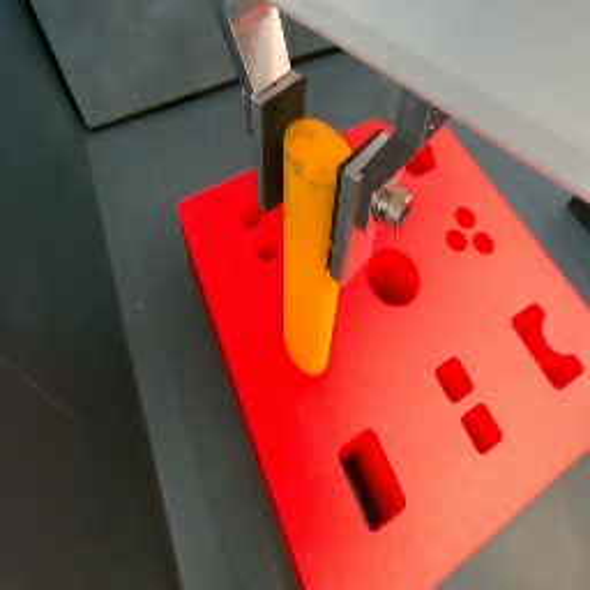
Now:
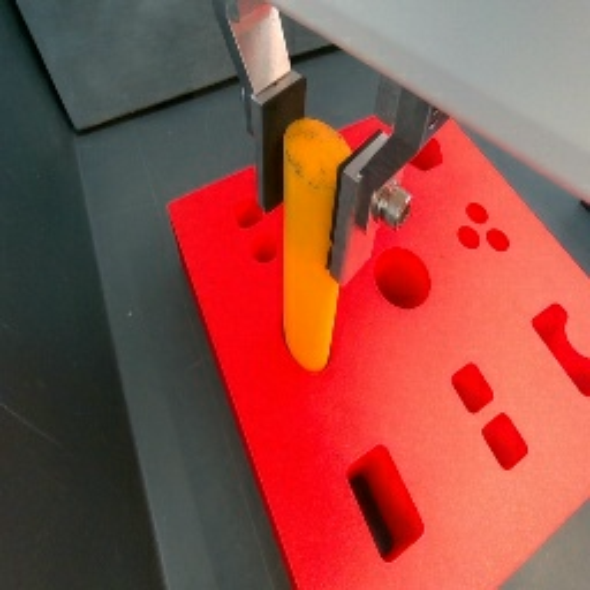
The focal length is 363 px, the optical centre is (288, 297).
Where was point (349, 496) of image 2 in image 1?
[339, 474]
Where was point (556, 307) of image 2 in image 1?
[534, 307]
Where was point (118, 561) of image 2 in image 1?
[134, 528]
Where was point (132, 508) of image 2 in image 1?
[145, 482]
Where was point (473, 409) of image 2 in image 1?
[454, 399]
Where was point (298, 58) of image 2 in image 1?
[298, 60]
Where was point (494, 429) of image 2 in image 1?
[472, 418]
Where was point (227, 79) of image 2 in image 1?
[229, 81]
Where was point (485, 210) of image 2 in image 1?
[472, 215]
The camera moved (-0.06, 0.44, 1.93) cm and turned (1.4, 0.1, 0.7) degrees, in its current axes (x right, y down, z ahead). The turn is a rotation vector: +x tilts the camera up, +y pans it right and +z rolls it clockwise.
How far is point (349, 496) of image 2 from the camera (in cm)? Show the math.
Match in image 1: (339, 474)
Lens distortion: small, but non-square pixels can throw off triangulation
Depth by eye ≈ 17.1 cm
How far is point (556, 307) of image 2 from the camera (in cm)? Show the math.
Match in image 1: (534, 307)
Lens distortion: small
With the camera's turn undone = (534, 307) rotated by (-1.4, -0.1, -0.7) degrees = (533, 313)
Disparity in x = 533 - 556 = -23 px
Pixels from centre = 533 - 288 = 245 px
Depth = (focal length * move right - pixels from centre * move ahead) / disparity = (363 * (-0.06) - 245 * 1.93) / (-23) = (-21.78 - 472.85) / (-23) = -494.63 / (-23) = 21.5 cm
